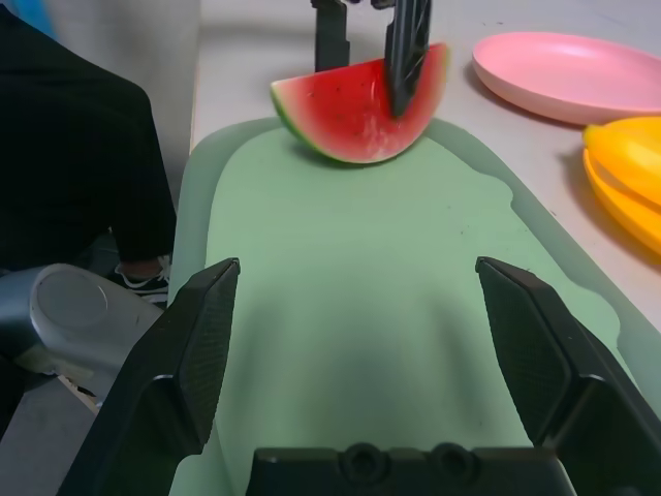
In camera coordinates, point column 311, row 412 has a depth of 6.0 inches.
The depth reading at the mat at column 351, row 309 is 7.3 inches.
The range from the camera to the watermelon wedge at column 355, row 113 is 9.9 inches.
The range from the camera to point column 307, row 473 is 2.4 inches.
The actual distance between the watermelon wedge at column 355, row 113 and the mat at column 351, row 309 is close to 5.1 inches.
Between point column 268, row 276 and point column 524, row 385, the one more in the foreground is point column 524, row 385.
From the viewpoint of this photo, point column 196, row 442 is 3.4 inches away.
